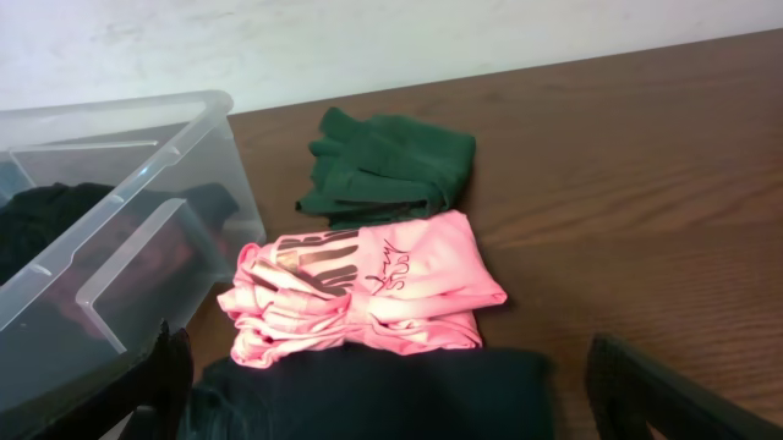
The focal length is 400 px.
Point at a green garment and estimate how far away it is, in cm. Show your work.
Location: (389, 175)
Opposite edges: (316, 161), (458, 192)
Span in pixels = √((458 - 316)² + (192 - 161)²) = 145 px
Actual span ≈ 12.9 cm
Distance from the camera = focal length · actual span / span in pixels = 400 · 12.9 / 145 = 35.6 cm
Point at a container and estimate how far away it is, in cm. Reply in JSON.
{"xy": [124, 275], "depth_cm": 23.4}
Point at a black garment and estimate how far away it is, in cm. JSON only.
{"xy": [349, 391], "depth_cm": 22.3}
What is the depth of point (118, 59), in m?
0.617
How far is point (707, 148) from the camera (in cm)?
35.0
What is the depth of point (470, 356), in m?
0.233
